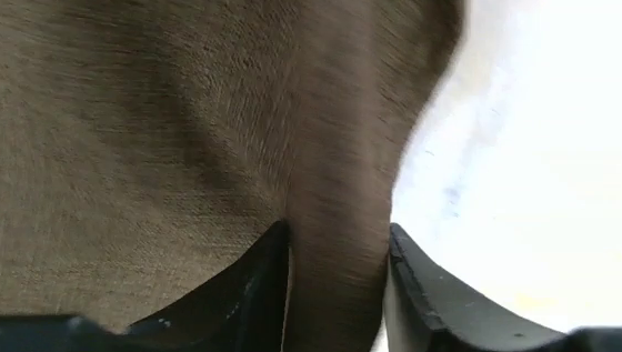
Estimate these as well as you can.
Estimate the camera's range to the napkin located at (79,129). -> 13.2 centimeters
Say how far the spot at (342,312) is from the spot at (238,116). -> 6.1 centimeters
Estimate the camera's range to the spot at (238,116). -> 13.8 centimeters
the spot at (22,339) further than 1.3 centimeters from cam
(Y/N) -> Y
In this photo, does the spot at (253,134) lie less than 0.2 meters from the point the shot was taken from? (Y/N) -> Y
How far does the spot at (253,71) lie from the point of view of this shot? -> 13.2 centimeters
